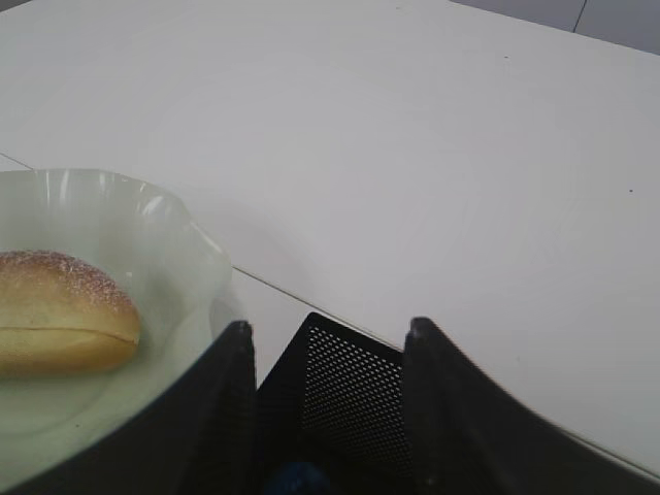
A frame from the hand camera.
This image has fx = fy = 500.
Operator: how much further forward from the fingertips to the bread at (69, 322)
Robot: The bread at (69, 322) is 11 cm ahead.
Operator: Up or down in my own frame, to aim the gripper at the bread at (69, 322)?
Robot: It's down.
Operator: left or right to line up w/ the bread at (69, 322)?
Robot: left
